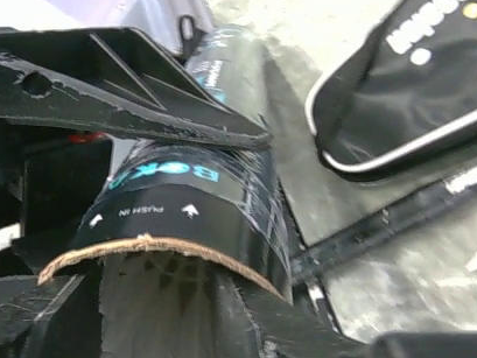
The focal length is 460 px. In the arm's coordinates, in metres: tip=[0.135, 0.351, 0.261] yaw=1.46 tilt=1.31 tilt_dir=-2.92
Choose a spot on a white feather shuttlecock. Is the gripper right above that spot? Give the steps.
White feather shuttlecock: pixel (153, 352)
Where the gripper would land: (461, 290)
Error right in the picture ≈ -0.005 m
Error up in the picture ≈ -0.031 m
Picture right, in the arm's axes = (cos(yaw), sin(yaw)) = (cos(1.46), sin(1.46)) = (0.111, 0.994)
Picture up, in the arm's axes = (-sin(yaw), cos(yaw)) = (-0.994, 0.111)
Move = error right × picture right + error up × picture up = -0.005 × (0.111, 0.994) + (-0.031) × (-0.994, 0.111) = (0.030, -0.008) m
New position = tip + move = (0.135, 0.351) + (0.030, -0.008) = (0.165, 0.343) m
Distance to move = √(0.030² + (-0.008)²) = 0.031 m
Lined up (within 0.02 m)? 0.031 ≥ 0.02, so no
